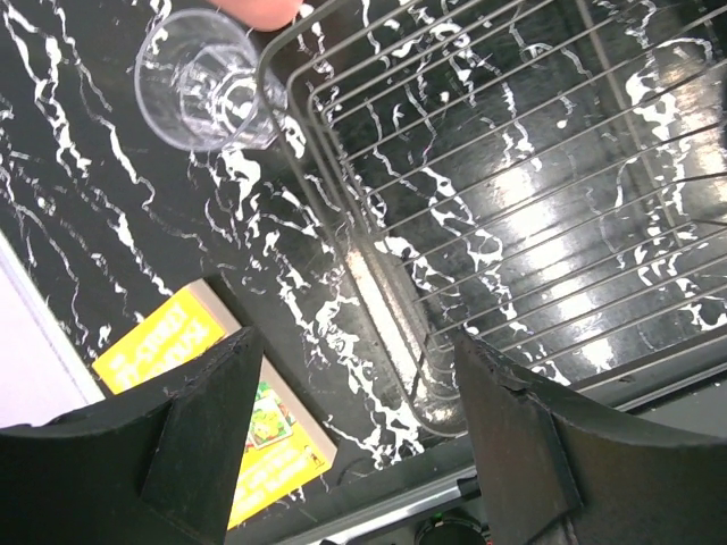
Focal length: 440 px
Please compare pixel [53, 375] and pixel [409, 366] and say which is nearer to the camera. pixel [409, 366]
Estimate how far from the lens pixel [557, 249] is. 34.8 cm
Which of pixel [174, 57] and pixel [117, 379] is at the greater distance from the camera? pixel [117, 379]
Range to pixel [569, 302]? 35.4 cm
